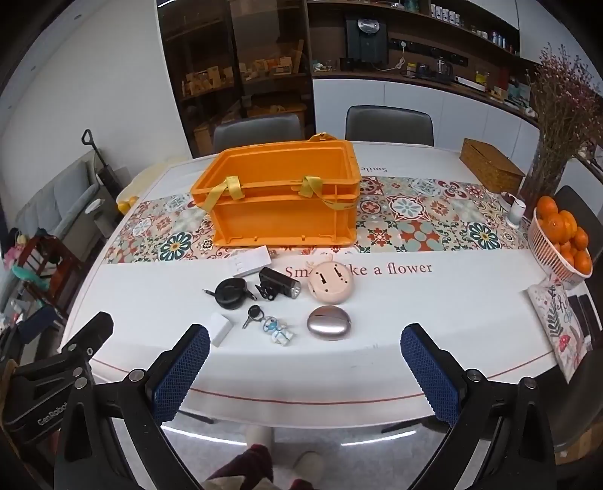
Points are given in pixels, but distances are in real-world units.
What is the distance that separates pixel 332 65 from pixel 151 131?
150.0 centimetres

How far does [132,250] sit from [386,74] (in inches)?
61.76

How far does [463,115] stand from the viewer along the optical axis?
1.002 metres

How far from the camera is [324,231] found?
1.430ft

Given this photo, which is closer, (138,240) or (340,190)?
(340,190)

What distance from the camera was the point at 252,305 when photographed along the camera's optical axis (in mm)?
372

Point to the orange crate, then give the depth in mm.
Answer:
(279, 196), 370 mm

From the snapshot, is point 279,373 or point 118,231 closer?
point 279,373

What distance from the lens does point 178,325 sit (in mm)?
358

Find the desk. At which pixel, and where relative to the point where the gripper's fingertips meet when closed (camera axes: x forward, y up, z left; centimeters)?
(377, 339), offset (19.2, -8.3, -10.7)

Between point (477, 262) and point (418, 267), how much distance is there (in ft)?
0.492

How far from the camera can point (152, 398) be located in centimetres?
5.9

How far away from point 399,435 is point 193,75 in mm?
2317

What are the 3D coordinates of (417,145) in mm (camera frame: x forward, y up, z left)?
(792, 470, -461)

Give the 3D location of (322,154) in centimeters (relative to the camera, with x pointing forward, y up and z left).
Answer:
(47.5, 23.2, -3.9)

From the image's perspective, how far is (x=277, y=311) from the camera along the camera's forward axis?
1.209 ft

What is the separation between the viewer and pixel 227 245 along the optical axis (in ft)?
1.494

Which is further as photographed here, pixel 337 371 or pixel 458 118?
pixel 458 118

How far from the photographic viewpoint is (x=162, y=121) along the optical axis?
1364 mm
